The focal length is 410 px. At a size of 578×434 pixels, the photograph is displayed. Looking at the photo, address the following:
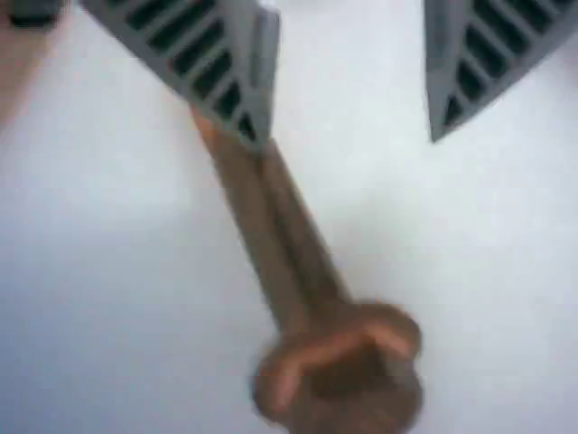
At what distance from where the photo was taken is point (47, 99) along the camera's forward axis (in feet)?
0.463

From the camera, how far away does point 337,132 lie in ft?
0.484

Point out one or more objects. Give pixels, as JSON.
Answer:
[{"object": "bolt", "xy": [289, 262]}]

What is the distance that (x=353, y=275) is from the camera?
0.175m

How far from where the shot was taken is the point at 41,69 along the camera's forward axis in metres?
0.137

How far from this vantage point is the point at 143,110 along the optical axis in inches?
5.62

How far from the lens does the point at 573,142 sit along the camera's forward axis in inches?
5.87

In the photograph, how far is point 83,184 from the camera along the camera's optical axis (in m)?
0.155

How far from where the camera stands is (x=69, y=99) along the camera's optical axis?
14.1 centimetres

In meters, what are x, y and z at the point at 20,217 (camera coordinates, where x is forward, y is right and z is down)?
(0.161, -0.105, 0.000)

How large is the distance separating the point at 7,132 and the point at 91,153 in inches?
1.16

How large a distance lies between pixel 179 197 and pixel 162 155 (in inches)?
0.68

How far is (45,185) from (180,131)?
2.25 inches

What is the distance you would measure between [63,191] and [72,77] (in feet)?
0.143

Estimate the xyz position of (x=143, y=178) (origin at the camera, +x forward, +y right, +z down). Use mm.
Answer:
(154, -55, -14)
